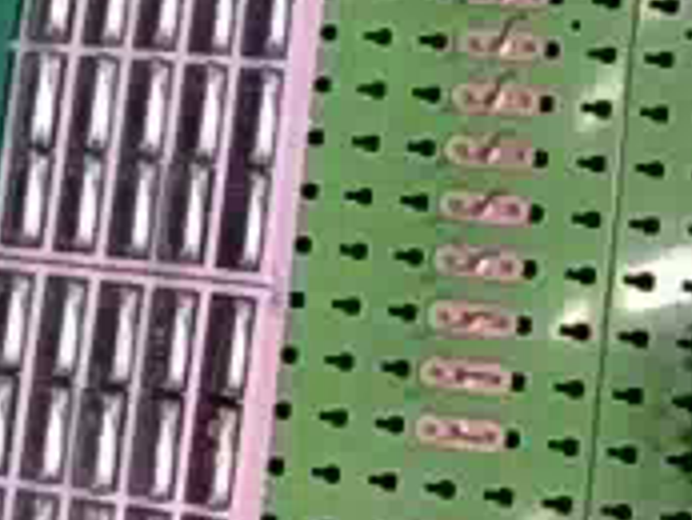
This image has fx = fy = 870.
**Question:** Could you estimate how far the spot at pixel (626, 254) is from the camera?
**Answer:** About 77.4 centimetres.

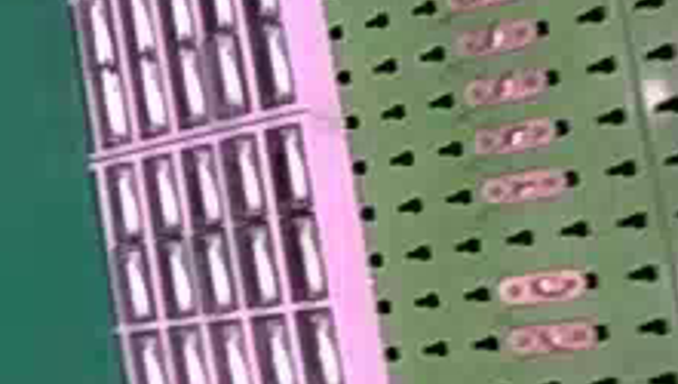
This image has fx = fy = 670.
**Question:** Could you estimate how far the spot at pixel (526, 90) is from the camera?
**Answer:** About 68.1 centimetres.

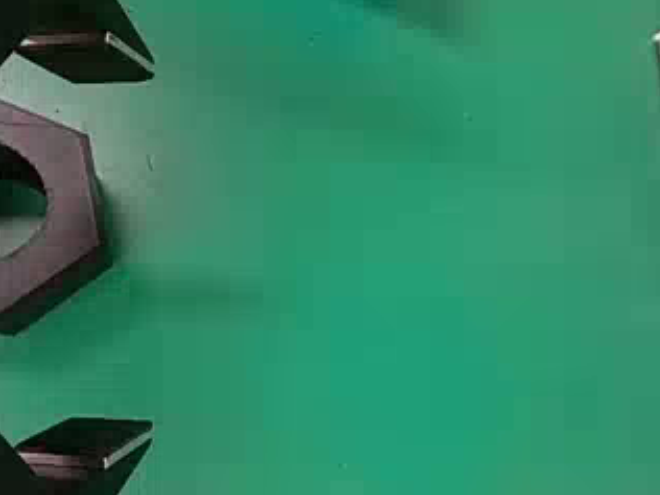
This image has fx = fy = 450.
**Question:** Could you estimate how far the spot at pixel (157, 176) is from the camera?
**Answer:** About 25.4 centimetres.

